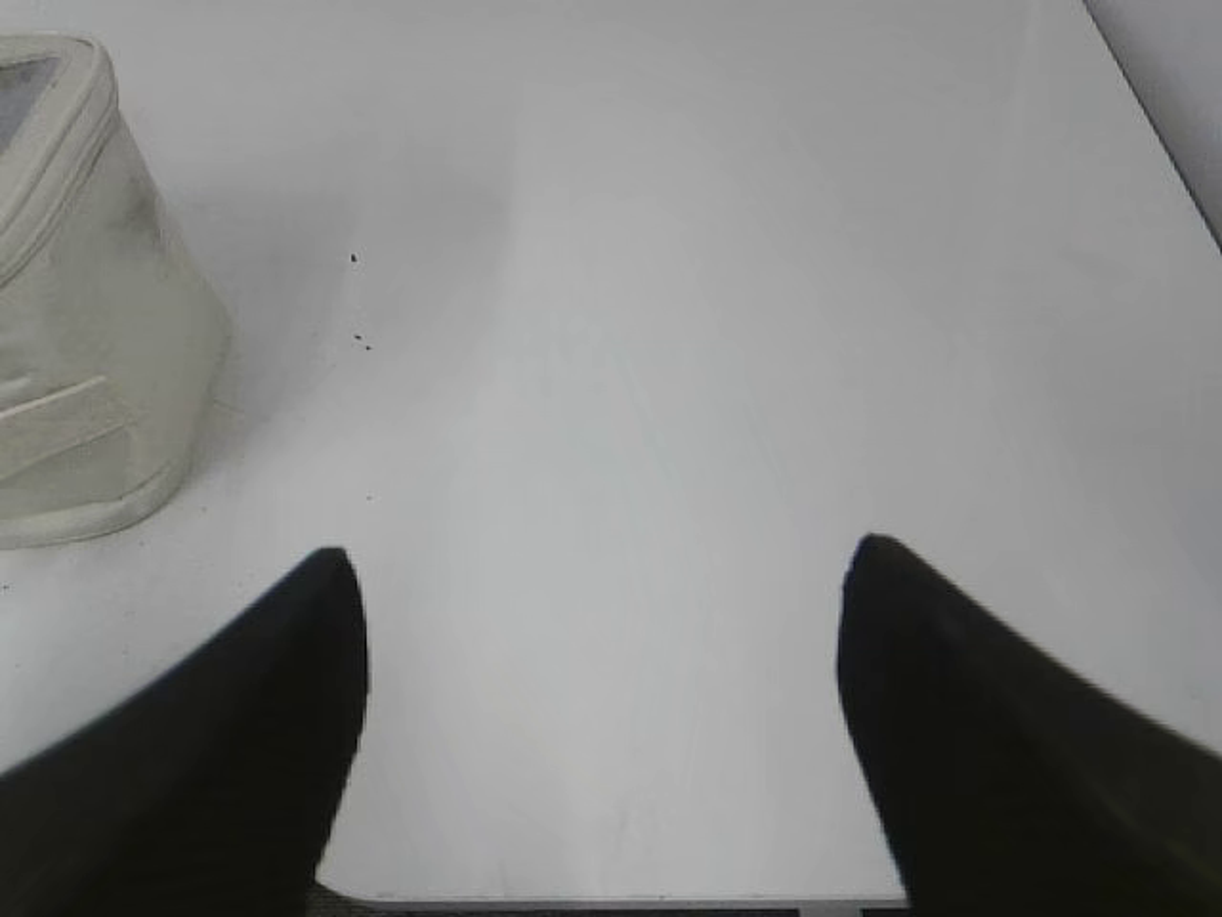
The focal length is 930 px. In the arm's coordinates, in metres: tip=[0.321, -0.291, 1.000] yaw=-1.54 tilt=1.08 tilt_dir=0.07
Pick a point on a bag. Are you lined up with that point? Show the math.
Bag: at (86, 325)
Going straight down, the gripper lands: below the image
Offset right in the image ≈ -0.198 m
Offset up in the image ≈ 0.191 m
Image right, in the arm's axes = (cos(yaw), sin(yaw)) = (cos(-1.54), sin(-1.54)) = (0.031, -1.000)
Image up, in the arm's axes = (-sin(yaw), cos(yaw)) = (1.000, 0.031)
Move = offset right × image right + offset up × image up = -0.198 × (0.031, -1.000) + 0.191 × (1.000, 0.031) = (0.185, 0.204) m
New position = tip + move = (0.321, -0.291) + (0.185, 0.204) = (0.506, -0.087) m
Distance to move = √(0.185² + 0.204²) = 0.275 m
Lined up (within 0.02 m)? 0.275 ≥ 0.02, so no
